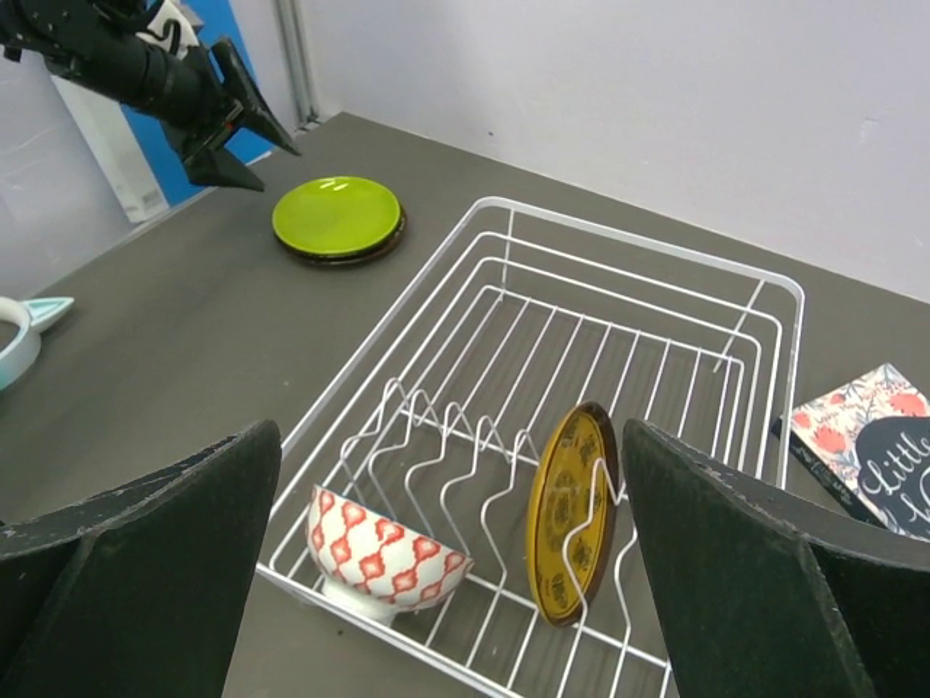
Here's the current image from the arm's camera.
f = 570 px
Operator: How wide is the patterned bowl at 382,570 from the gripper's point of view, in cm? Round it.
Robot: 9 cm.
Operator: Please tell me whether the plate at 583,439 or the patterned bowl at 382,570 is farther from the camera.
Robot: The plate.
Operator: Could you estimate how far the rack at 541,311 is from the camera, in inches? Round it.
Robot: 25 in.
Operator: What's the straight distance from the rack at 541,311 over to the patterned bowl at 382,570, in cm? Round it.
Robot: 37 cm.
